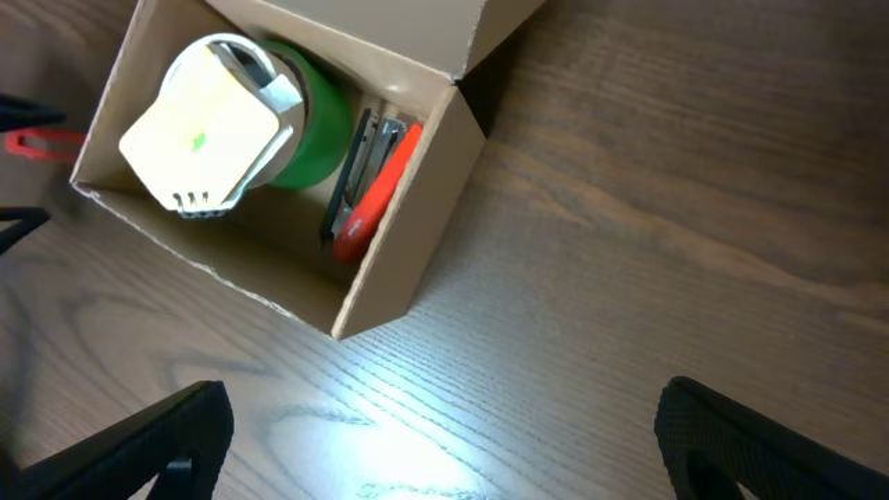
The distance separating the box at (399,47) from the fingertips is 171 millimetres.
Between the yellow notepad and the green-edged tape roll, the end effector is closest to the yellow notepad.
